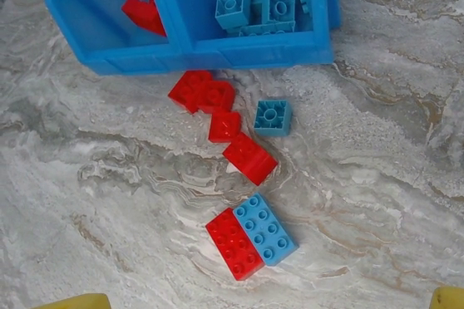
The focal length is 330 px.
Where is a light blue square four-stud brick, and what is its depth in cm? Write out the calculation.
Location: (274, 114)
Endpoints: (255, 118), (291, 118)
Size in the image = 291 - 255 = 36 px
Actual size ≈ 3.6 cm
Depth = focal length · actual size / size in the image = 330 · 3.6 / 36 = 33.0 cm
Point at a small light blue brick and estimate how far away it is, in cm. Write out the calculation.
Location: (270, 240)
Endpoints: (244, 202), (283, 258)
Size in the image = √((283 - 244)² + (258 - 202)²) = 68 px
Actual size ≈ 6.5 cm
Depth = focal length · actual size / size in the image = 330 · 6.5 / 68 = 31.5 cm
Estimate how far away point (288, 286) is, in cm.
29.8
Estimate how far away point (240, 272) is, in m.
0.295
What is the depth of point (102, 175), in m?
0.407
